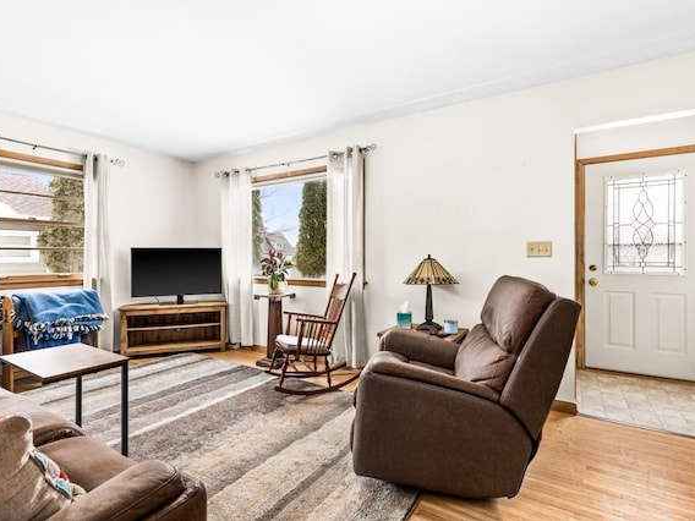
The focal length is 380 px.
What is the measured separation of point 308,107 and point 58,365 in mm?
2608

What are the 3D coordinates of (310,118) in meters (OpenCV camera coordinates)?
(-0.35, -1.35, 3.59)

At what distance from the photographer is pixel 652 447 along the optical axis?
2249 millimetres

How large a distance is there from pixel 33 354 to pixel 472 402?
2.34m

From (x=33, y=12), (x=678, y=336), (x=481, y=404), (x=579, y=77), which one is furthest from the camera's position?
(x=678, y=336)

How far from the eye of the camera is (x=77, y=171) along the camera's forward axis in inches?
157

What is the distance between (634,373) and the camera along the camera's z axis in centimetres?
352

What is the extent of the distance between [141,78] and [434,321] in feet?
9.93

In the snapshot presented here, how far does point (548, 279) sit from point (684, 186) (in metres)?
1.63

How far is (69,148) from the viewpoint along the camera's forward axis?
390 cm

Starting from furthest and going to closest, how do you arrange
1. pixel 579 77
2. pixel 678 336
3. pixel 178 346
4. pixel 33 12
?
1. pixel 178 346
2. pixel 678 336
3. pixel 579 77
4. pixel 33 12

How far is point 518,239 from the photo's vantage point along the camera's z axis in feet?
9.85

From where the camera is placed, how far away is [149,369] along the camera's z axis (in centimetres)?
373

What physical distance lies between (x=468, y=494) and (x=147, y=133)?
14.0 feet

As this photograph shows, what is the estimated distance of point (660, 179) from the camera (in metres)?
3.40

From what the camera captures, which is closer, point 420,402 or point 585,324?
point 420,402

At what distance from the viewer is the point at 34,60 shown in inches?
100

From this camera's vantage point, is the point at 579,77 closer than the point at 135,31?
No

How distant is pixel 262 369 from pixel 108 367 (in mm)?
1937

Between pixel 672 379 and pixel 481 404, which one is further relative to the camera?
pixel 672 379

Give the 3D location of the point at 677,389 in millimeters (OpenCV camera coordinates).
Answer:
(2724, 1066, 3164)

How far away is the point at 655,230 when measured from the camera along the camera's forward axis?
3.44 metres

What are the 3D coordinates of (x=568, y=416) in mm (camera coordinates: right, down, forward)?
(1564, 1106, 2708)
